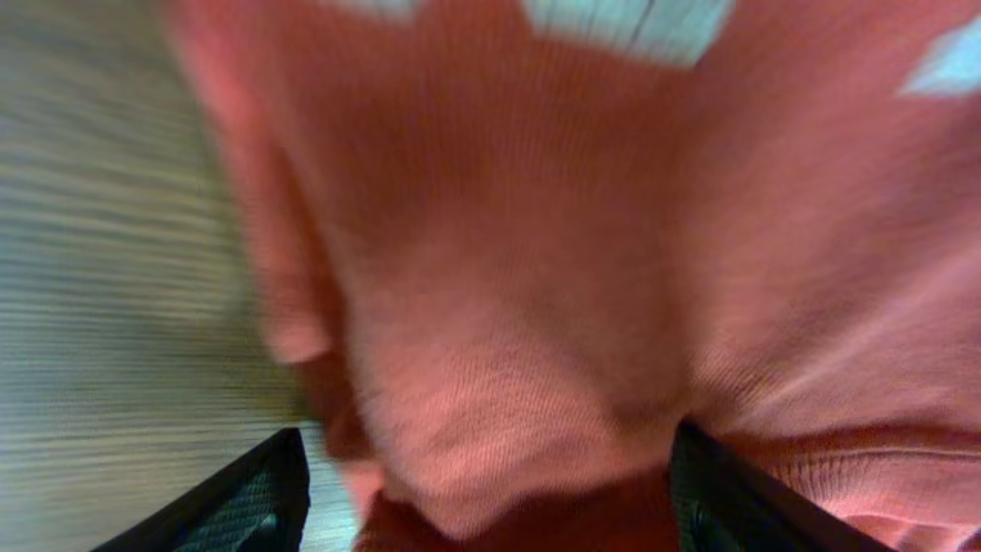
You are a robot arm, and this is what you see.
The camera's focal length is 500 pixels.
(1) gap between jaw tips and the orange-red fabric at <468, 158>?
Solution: ~5.6 cm
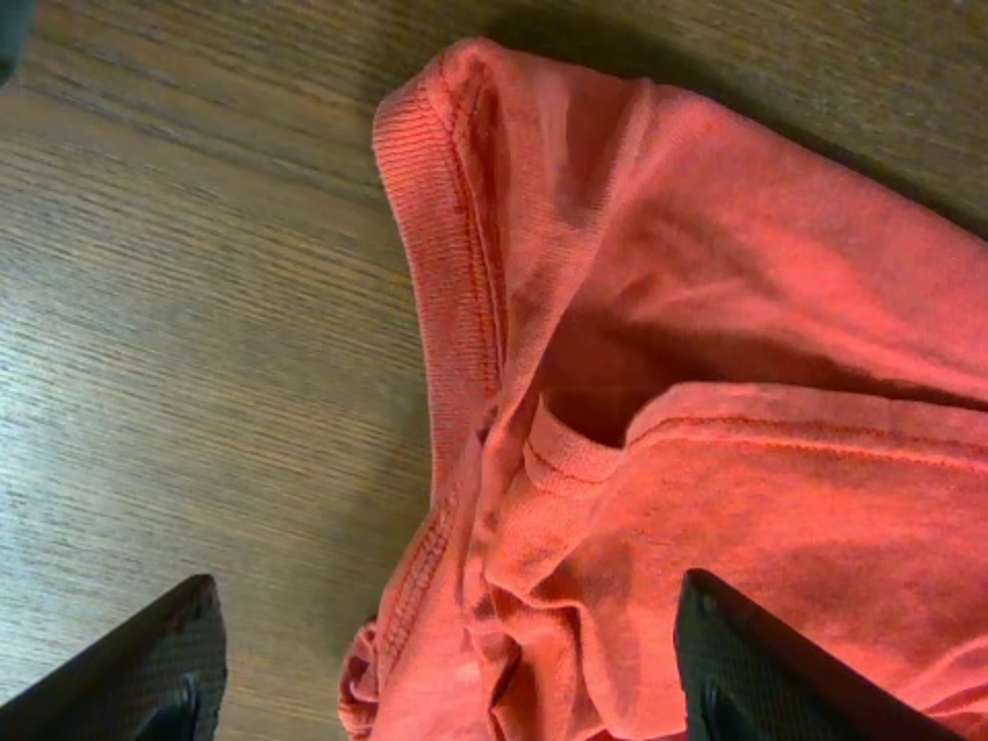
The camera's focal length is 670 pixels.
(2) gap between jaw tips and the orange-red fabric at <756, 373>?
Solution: ~11.2 cm
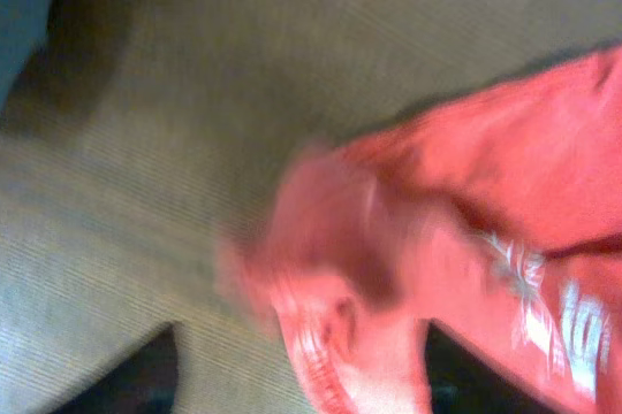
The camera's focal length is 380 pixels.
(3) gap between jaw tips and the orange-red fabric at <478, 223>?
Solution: ~14.0 cm
